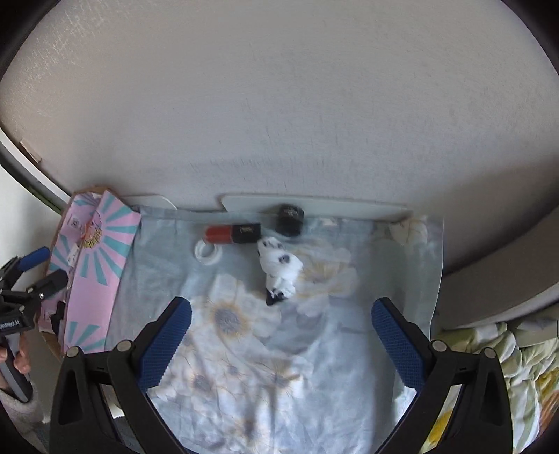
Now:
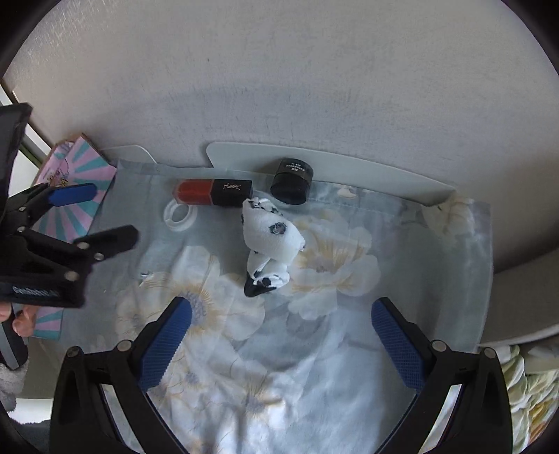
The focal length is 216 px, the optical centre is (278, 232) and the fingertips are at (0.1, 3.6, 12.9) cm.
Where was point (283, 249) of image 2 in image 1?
[289, 271]
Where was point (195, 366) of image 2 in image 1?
[235, 361]
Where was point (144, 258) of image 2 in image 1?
[184, 287]
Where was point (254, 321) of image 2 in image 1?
[274, 322]
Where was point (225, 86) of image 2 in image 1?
[234, 159]
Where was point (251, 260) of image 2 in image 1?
[268, 281]
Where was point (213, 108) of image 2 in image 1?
[226, 172]
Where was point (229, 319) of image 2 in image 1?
[256, 323]
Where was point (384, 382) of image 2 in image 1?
[372, 357]
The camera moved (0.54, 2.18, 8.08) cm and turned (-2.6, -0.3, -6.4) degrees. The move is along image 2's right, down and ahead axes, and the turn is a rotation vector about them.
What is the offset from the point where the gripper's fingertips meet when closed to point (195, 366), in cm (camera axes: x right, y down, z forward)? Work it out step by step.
Match in image 1: (235, 361)
Lens distortion: too large to triangulate
Depth by eye ≈ 15.5 cm
Right of the camera ≈ -7.4 cm
Down from the camera ≈ 12.0 cm
Offset = (right, down, depth) - fingertips = (-7.4, 12.0, 15.5) - (0.1, 3.6, 12.9) = (-7.5, 8.4, 2.6) cm
If I closed now, would that point be between the fingertips? no
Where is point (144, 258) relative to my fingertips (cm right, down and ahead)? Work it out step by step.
Match in image 1: (184, 287)
Lens distortion: too large to triangulate
Depth by eye ≈ 20.0 cm
Right of the camera ≈ -14.5 cm
Down from the camera ≈ 2.8 cm
Offset = (right, down, depth) - fingertips = (-14.5, 2.8, 20.0) - (0.1, 3.6, 12.9) = (-14.6, -0.8, 7.1) cm
If I closed now, would that point be between the fingertips? no
